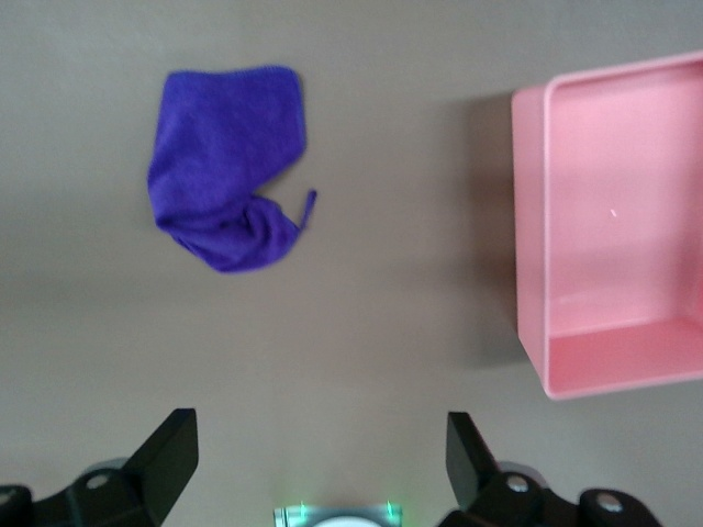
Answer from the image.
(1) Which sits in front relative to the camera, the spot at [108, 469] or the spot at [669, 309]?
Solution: The spot at [108, 469]
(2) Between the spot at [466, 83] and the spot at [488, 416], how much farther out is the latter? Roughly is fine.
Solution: 162 millimetres
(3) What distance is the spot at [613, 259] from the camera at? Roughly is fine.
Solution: 504 millimetres
